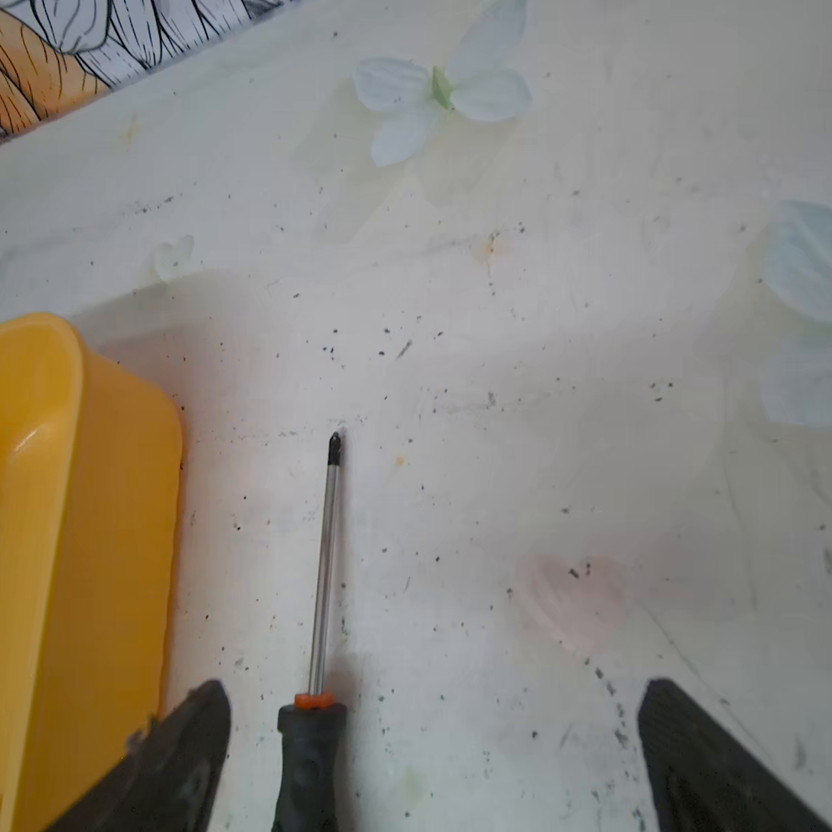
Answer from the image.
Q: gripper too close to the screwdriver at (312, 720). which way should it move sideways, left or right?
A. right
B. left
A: A
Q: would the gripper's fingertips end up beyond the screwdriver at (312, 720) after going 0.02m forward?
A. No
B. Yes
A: A
